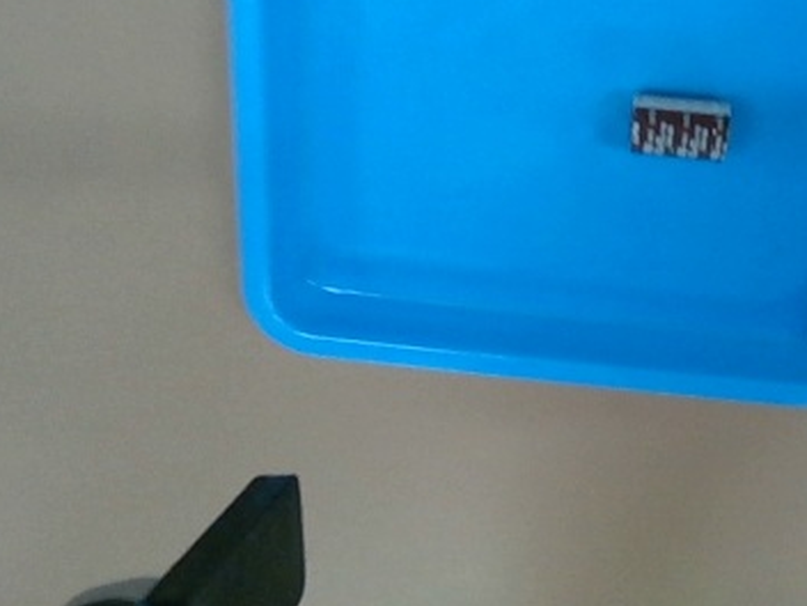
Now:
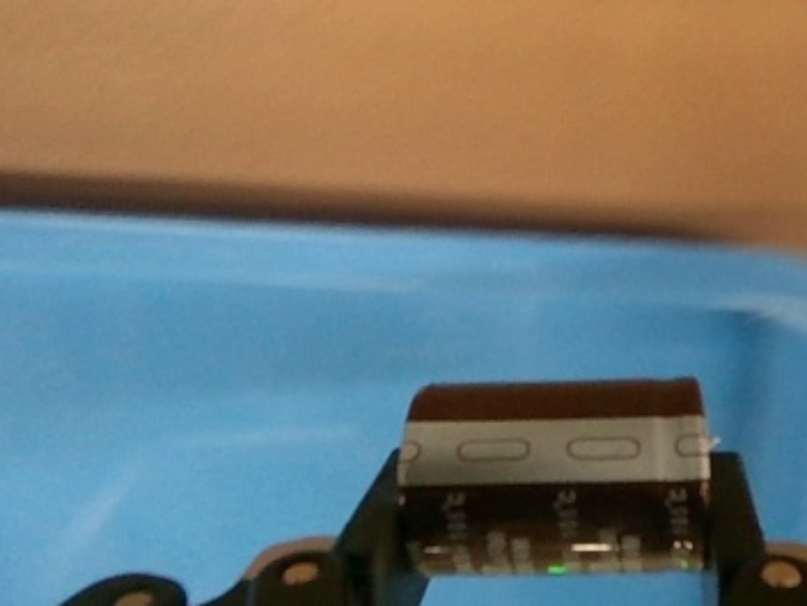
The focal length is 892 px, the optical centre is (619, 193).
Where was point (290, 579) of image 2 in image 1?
on the gripper
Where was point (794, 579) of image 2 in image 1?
on the gripper
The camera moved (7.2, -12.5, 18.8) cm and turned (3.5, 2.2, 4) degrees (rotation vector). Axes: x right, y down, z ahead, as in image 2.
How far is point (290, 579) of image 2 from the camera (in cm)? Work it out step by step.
Same point in image 1: it moves with the camera, so can't triangulate
Depth by eye ≈ 11.5 cm
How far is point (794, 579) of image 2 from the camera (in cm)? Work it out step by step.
Same point in image 1: it moves with the camera, so can't triangulate
Depth by eye ≈ 11.5 cm
